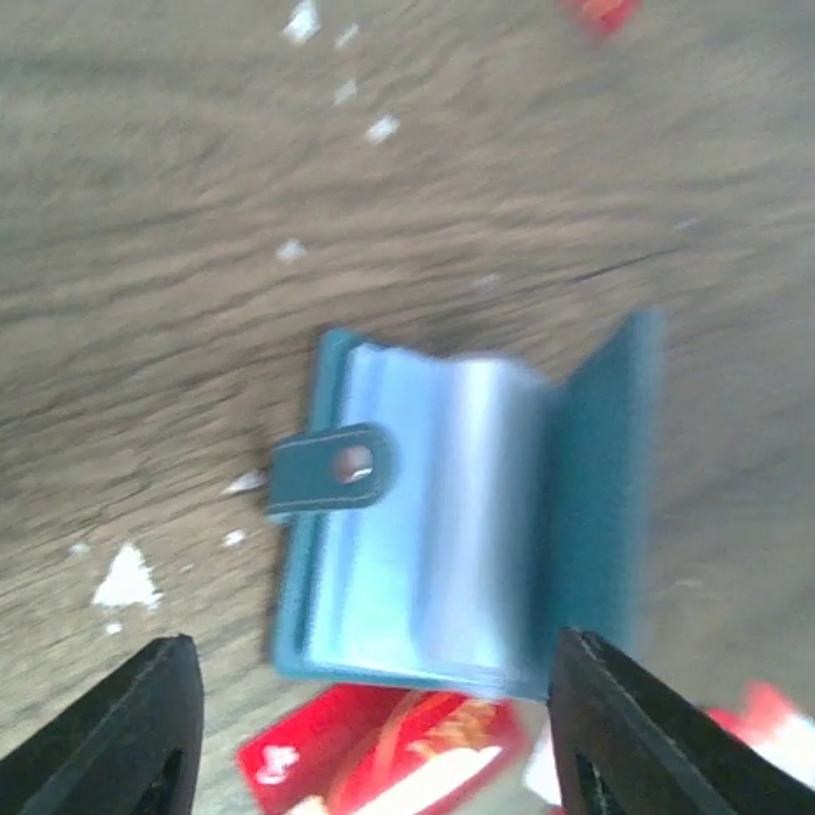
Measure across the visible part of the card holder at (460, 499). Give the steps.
Actual size ≈ 10.2 cm
Opposite edges: (445, 690), (469, 355)
Size in pixels = √((469 - 445)² + (690 - 355)²) = 336 px
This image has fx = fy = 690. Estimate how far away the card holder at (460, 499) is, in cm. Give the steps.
Distance from the camera = focal length · actual size / size in pixels = 690 · 10.2 / 336 = 20.9 cm
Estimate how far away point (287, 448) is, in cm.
18.8
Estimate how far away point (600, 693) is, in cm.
7.6
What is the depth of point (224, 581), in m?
0.19
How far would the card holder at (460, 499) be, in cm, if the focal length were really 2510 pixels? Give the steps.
Distance from the camera = focal length · actual size / size in pixels = 2510 · 10.2 / 336 = 76.2 cm
